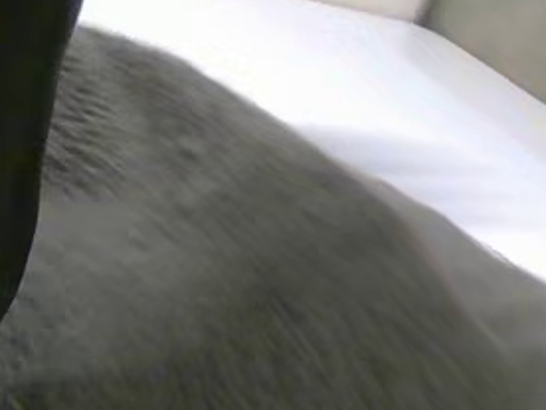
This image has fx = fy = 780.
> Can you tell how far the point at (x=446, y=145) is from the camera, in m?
approximately 0.558 m
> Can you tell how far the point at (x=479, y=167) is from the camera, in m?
approximately 0.542 m
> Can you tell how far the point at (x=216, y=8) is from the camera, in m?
approximately 0.686 m
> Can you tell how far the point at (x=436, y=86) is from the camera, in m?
approximately 0.706 m
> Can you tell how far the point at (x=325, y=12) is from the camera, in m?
approximately 0.822 m
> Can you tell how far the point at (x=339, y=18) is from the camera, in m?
approximately 0.825 m
